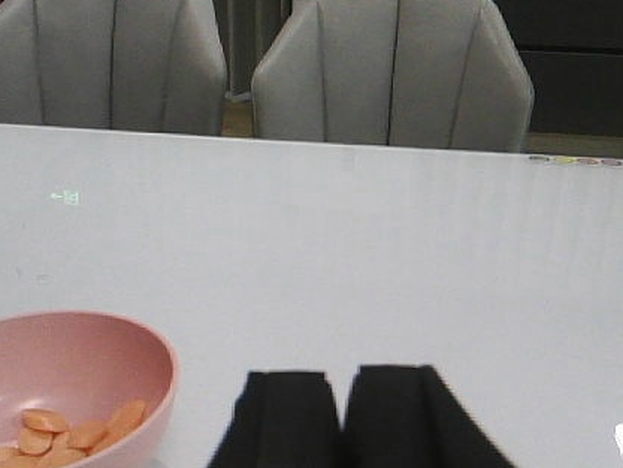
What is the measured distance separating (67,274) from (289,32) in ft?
2.478

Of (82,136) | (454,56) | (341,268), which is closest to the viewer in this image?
(341,268)

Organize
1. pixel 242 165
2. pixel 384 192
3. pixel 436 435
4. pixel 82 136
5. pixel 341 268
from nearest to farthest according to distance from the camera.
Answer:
pixel 436 435
pixel 341 268
pixel 384 192
pixel 242 165
pixel 82 136

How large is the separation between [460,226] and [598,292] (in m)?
0.150

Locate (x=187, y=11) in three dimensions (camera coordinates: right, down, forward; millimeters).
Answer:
(-213, -383, 1269)

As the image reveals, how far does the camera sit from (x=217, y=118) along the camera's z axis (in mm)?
1238

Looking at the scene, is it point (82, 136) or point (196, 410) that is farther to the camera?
point (82, 136)

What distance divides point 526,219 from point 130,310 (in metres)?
0.383

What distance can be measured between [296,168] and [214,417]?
448mm

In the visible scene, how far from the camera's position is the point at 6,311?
0.514 metres

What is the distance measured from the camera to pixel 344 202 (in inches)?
28.65

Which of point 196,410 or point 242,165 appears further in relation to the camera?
point 242,165

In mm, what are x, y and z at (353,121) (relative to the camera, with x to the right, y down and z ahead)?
(72, -194, 1266)

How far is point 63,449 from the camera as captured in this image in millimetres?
364

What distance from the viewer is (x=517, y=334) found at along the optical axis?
19.90 inches

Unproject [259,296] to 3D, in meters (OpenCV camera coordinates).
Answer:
(-0.039, 0.046, 0.545)

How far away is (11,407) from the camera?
0.379 m

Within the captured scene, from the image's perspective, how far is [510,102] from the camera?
1.131m

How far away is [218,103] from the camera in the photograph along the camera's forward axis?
1229 millimetres

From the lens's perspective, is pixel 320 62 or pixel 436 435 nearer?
pixel 436 435

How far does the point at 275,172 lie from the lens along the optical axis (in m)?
0.803

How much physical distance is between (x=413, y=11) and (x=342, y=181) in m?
0.580

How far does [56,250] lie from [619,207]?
1.752 feet
